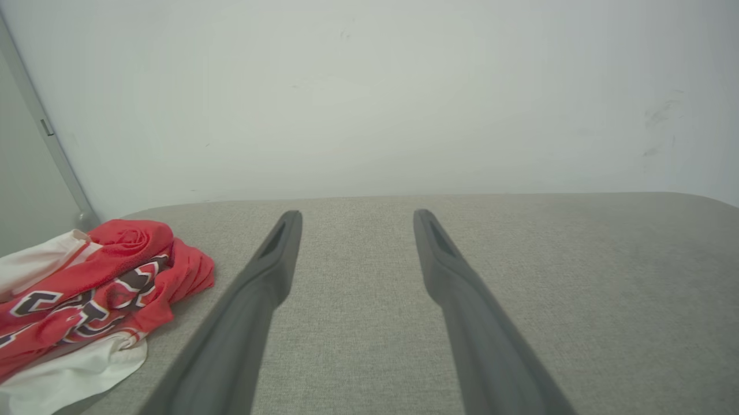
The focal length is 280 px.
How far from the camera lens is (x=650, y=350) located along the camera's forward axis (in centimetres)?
21.8

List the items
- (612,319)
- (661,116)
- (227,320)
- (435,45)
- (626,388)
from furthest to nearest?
(661,116)
(435,45)
(612,319)
(626,388)
(227,320)

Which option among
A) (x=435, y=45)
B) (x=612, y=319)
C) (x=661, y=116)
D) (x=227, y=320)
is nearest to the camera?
(x=227, y=320)

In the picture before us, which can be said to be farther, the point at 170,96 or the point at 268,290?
the point at 170,96

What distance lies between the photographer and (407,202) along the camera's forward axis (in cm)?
46.0

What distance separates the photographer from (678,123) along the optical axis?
0.644m

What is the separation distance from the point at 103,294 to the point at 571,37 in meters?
0.816

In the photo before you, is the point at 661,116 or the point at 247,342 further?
the point at 661,116

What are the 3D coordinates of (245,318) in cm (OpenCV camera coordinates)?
(-3.0, 2.9, 6.6)

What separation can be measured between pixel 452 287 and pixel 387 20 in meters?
0.591

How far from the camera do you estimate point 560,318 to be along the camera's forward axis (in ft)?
0.807

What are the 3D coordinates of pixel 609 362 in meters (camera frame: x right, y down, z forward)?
(0.189, 0.130, 0.211)

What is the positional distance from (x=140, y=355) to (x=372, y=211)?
0.993 ft

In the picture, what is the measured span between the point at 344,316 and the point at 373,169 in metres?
0.447

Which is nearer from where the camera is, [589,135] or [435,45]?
[435,45]

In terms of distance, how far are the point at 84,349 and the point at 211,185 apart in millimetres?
519

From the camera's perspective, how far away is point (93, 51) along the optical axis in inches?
20.89

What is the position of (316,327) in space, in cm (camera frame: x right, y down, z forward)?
(-4.5, 11.2, 24.1)

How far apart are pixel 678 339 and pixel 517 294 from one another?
0.134 meters

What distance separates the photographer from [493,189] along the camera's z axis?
698mm

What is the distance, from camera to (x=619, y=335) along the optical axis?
0.756ft

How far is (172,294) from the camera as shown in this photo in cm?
24.4

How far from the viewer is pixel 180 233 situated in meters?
0.379
